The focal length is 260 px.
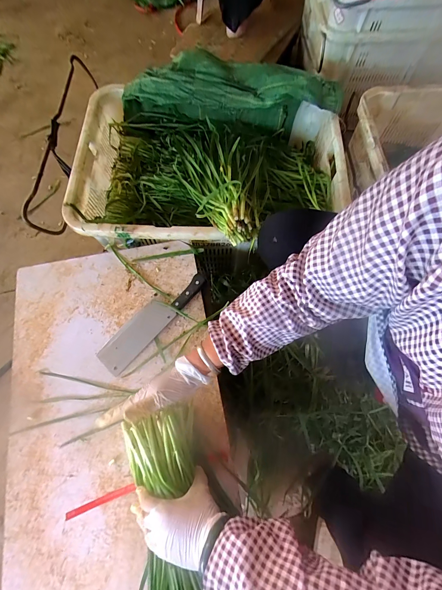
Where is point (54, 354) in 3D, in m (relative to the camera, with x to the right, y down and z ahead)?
(-0.342, 0.123, 0.545)

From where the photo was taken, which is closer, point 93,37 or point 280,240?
point 280,240

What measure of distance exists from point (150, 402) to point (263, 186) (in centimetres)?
54.0

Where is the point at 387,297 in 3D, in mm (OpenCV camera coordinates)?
(185, 3, 293)

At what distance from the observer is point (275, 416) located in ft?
2.182

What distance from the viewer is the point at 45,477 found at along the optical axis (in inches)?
18.91

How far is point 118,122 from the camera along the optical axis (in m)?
0.741

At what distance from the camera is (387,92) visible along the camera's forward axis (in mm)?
715

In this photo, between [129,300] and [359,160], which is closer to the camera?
[129,300]

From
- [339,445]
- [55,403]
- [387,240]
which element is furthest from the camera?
[339,445]

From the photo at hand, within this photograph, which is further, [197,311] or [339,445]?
[339,445]

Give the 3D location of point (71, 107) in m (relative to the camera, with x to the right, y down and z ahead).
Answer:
(-0.576, -0.724, 1.020)

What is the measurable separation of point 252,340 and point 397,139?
912 mm

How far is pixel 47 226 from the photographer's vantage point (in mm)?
1024

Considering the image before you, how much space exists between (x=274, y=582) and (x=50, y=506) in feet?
1.340

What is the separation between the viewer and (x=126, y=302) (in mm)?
583

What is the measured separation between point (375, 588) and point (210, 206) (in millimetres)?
606

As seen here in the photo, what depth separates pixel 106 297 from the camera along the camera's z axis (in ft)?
1.909

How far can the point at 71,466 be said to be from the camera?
19.12 inches

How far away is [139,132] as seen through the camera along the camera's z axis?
30.02 inches

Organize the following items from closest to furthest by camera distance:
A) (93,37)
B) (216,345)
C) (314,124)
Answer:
(216,345) → (314,124) → (93,37)

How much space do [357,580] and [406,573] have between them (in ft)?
0.165

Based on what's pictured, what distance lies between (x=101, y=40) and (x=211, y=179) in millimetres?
1132
